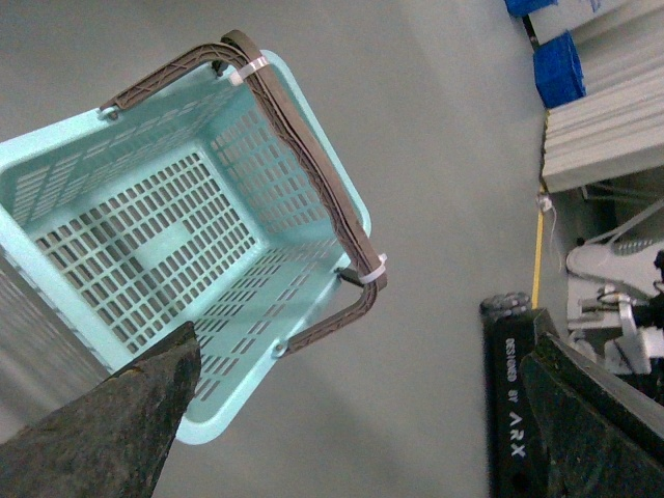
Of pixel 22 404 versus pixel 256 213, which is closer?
pixel 22 404

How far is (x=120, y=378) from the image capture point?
0.077 m

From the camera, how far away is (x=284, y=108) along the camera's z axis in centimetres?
33.1

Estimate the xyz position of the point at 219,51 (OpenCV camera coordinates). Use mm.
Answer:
(-87, -159, 321)

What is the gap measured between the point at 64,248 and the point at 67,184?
102 mm

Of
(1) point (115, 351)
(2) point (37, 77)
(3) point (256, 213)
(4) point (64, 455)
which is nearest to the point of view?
(4) point (64, 455)

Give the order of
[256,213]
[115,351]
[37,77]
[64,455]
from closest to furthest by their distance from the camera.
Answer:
[64,455] < [115,351] < [37,77] < [256,213]

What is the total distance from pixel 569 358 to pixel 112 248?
0.527 m

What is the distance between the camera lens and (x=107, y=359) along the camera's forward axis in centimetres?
30.1

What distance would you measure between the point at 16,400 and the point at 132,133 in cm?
28.8

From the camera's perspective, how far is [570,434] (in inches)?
3.32

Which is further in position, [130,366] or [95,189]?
[95,189]

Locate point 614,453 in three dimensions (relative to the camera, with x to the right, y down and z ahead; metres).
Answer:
(0.050, 0.035, 0.072)

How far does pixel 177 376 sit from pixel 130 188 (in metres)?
0.504

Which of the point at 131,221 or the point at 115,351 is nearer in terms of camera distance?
the point at 115,351

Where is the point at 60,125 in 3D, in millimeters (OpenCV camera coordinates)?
(-201, -96, 304)

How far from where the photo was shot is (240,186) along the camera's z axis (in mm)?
628

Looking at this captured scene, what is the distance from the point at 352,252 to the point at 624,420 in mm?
309

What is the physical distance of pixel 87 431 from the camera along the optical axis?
6.6 centimetres

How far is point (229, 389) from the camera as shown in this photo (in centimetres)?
38.9

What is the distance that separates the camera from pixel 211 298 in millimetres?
589

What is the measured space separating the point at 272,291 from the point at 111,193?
0.764ft

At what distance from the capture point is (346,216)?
0.360 meters
